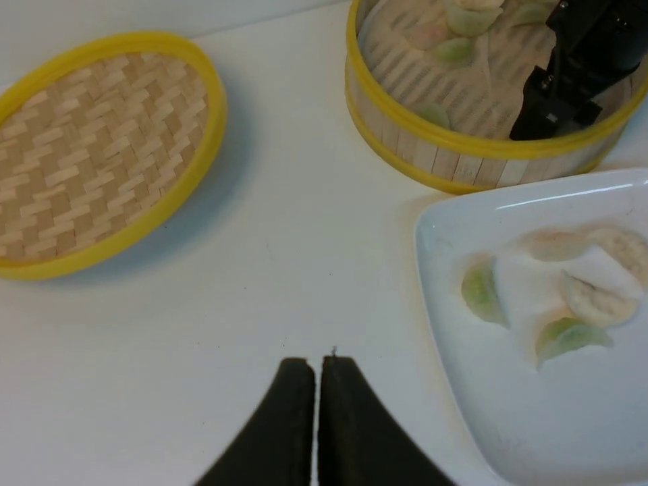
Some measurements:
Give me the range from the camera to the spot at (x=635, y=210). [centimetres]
52 centimetres
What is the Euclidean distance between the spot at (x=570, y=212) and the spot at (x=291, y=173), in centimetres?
24 centimetres
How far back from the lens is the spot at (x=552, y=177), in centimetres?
51 centimetres
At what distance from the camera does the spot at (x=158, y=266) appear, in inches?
19 inches
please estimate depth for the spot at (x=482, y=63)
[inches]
22 inches
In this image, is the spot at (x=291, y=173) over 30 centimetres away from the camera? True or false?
true
